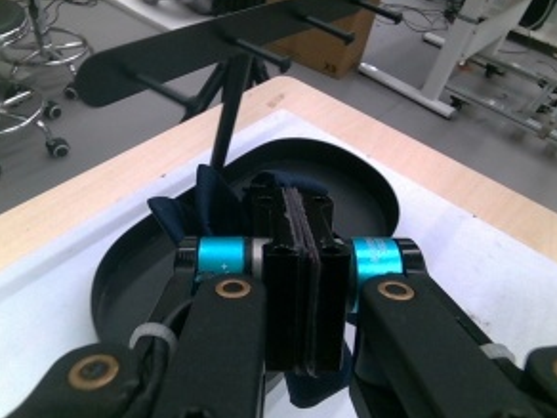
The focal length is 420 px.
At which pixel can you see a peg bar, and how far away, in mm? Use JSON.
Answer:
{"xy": [226, 37], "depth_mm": 218}

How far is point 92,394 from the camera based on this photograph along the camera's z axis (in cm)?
5.1

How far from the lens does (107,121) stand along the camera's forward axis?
146.6cm

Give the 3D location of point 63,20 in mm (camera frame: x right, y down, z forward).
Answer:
(-1064, -937, 1957)

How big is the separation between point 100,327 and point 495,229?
0.383 metres

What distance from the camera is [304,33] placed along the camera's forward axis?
1.924 metres

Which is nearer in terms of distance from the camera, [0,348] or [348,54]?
[0,348]

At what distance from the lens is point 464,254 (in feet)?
1.326

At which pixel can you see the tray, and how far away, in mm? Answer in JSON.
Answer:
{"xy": [130, 270], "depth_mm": 311}

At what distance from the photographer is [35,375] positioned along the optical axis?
25.3cm

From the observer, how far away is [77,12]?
2.046 metres

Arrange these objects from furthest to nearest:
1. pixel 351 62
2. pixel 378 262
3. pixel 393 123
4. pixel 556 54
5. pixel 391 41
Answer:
pixel 556 54 > pixel 391 41 > pixel 351 62 > pixel 393 123 > pixel 378 262

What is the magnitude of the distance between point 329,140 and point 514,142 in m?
1.687

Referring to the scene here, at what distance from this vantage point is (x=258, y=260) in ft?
0.285

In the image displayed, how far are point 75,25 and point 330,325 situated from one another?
2297 millimetres

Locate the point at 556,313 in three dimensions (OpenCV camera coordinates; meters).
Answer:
(0.238, 0.090, 0.373)

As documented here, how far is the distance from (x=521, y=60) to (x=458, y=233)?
2.671m

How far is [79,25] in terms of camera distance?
1941mm

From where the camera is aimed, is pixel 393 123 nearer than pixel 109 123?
No

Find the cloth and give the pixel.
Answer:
[212, 199]
